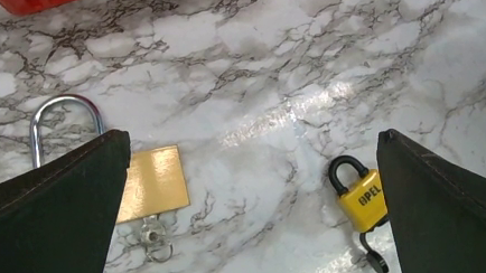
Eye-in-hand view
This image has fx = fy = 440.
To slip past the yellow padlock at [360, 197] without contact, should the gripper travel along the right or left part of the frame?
Left
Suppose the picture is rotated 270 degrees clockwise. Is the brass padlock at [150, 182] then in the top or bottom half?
Bottom
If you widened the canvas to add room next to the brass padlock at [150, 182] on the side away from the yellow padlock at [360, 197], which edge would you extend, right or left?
Left
